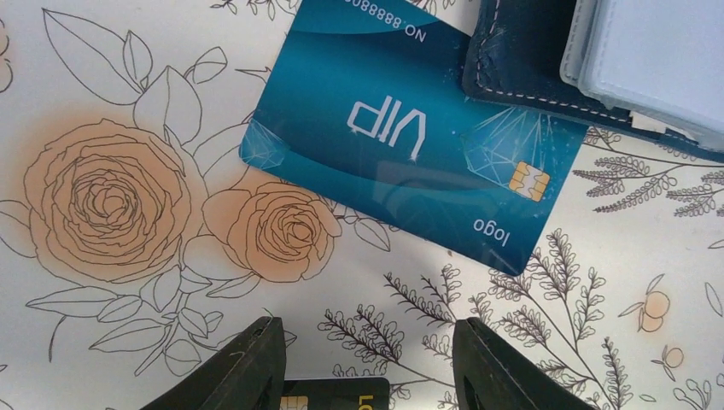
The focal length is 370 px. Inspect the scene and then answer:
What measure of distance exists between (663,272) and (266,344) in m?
0.122

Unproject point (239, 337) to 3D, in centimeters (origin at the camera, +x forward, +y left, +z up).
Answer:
(7.9, 2.7, -2.9)

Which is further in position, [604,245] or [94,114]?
[604,245]

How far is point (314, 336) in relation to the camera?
0.100 metres

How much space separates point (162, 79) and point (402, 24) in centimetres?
6.0

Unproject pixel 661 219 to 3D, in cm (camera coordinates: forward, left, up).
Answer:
(11.3, -9.2, -0.5)

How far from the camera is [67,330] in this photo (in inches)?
3.52

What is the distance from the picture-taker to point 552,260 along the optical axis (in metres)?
0.109

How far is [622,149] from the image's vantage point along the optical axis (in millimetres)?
109

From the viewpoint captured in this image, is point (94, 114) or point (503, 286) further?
point (503, 286)

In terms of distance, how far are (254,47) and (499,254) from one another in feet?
0.279

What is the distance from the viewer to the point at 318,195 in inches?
3.77

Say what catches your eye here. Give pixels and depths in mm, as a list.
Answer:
- black card (335, 394): 102 mm
- teal card (401, 145): 97 mm

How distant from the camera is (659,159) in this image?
0.111 meters

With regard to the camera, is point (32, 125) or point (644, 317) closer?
point (32, 125)

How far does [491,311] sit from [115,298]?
100mm

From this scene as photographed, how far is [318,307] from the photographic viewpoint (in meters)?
0.099

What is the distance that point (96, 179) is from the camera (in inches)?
3.42
